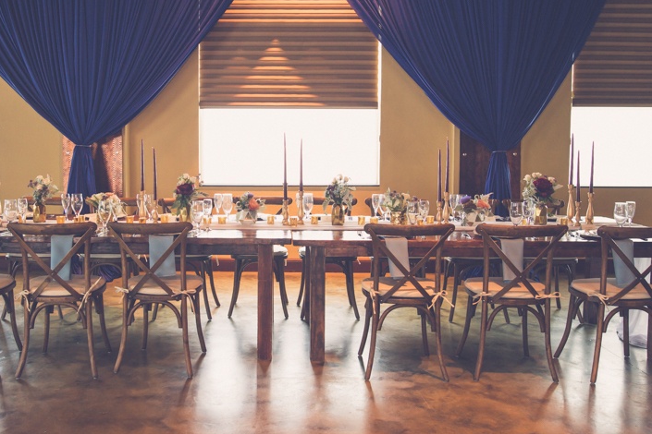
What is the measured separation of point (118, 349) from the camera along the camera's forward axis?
3.49 m

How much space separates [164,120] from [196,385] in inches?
141

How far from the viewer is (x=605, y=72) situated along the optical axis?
234 inches

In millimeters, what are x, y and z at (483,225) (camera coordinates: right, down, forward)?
(803, 45, 2987)

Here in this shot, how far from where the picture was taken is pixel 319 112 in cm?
605

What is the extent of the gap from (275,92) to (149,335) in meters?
3.00

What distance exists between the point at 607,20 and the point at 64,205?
17.7 feet

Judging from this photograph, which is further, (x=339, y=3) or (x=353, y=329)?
(x=339, y=3)

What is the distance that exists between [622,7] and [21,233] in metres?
5.85

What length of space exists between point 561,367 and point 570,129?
339 cm

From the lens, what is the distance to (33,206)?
384cm

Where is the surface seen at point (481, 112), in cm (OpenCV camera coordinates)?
(153, -104, 575)

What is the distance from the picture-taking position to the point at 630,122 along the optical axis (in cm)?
617

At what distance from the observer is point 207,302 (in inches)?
165

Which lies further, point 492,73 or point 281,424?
point 492,73

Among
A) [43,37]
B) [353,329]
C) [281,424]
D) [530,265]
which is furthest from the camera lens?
[43,37]

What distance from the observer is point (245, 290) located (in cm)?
518

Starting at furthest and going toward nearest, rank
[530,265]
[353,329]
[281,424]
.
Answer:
[353,329], [530,265], [281,424]

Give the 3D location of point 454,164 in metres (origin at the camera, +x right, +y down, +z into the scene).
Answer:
(1.32, -0.54, 6.01)

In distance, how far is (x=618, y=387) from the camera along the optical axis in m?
3.07

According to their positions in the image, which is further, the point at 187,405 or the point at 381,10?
the point at 381,10

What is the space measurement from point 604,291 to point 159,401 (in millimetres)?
2376

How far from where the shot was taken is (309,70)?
19.2ft
